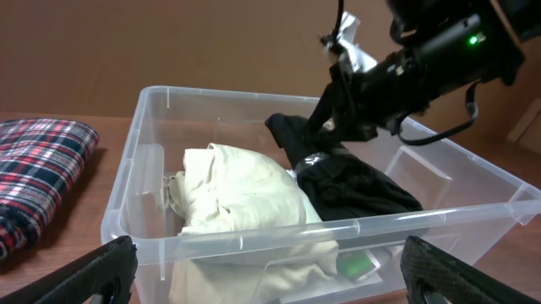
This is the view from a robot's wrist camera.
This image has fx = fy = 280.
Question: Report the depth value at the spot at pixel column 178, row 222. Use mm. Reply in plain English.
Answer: The spot at pixel column 178, row 222 is at a depth of 317 millimetres.

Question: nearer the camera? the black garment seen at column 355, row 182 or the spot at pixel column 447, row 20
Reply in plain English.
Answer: In this photo, of the black garment seen at column 355, row 182 and the spot at pixel column 447, row 20, the one closer to the camera is the spot at pixel column 447, row 20.

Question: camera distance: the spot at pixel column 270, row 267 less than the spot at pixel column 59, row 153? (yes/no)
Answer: yes

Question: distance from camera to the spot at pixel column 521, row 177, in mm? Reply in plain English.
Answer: Looking through the camera, the spot at pixel column 521, row 177 is about 641 millimetres away.

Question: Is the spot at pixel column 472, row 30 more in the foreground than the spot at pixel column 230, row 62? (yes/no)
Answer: yes

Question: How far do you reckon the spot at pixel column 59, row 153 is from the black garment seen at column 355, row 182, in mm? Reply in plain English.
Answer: The real-world distance between the spot at pixel column 59, row 153 and the black garment seen at column 355, row 182 is approximately 363 millimetres.

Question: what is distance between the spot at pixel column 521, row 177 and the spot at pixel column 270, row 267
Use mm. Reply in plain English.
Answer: Measured in 3D, the distance from the spot at pixel column 521, row 177 to the spot at pixel column 270, row 267 is 737 millimetres.

